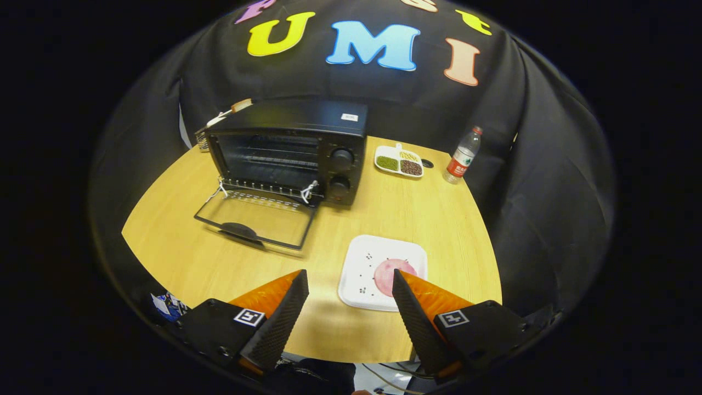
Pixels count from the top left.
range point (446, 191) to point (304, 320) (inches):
20.5
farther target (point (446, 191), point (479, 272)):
point (446, 191)
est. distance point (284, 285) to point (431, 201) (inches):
17.0
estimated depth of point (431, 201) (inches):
17.7
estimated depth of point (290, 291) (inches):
3.9
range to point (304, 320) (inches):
7.9
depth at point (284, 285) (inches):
4.2
